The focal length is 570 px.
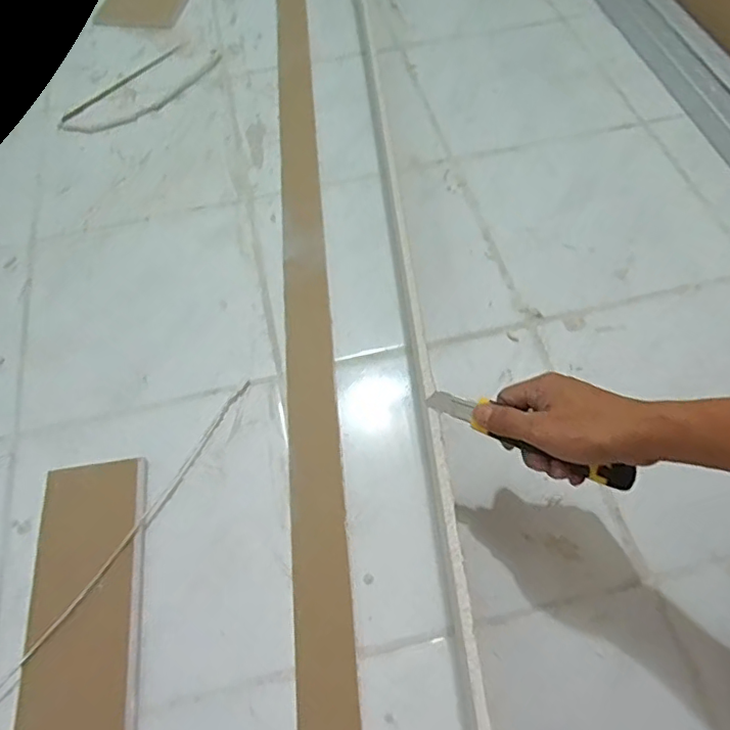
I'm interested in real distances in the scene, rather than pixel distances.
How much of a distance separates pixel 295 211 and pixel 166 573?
1.548 feet

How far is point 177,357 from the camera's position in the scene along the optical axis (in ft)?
2.272

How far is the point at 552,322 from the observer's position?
68.2cm

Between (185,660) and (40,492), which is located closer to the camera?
(185,660)

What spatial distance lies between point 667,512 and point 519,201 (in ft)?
1.444

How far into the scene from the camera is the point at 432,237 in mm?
759

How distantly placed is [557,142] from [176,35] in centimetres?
69.7

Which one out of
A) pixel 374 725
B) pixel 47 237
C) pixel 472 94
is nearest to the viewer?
pixel 374 725

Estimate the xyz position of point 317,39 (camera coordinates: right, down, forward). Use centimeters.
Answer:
(-8.2, -56.1, 98.6)

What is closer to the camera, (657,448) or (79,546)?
(657,448)

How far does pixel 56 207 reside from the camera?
808 millimetres

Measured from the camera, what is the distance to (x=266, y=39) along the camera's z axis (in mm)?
1008

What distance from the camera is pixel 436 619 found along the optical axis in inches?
20.89

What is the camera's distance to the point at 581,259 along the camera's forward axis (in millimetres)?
738

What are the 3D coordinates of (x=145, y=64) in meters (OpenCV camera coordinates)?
(-0.372, -0.508, 0.970)

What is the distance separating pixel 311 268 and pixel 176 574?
38.5 centimetres

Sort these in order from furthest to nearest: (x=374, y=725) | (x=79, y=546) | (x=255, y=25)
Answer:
(x=255, y=25)
(x=79, y=546)
(x=374, y=725)

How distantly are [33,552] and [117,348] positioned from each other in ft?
0.810

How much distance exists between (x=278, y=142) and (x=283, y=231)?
20.1 cm

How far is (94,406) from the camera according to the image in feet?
2.173

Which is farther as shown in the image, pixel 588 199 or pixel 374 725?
pixel 588 199

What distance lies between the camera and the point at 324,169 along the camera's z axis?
809mm

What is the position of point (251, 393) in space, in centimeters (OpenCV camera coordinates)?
(-13.0, 3.2, 65.4)
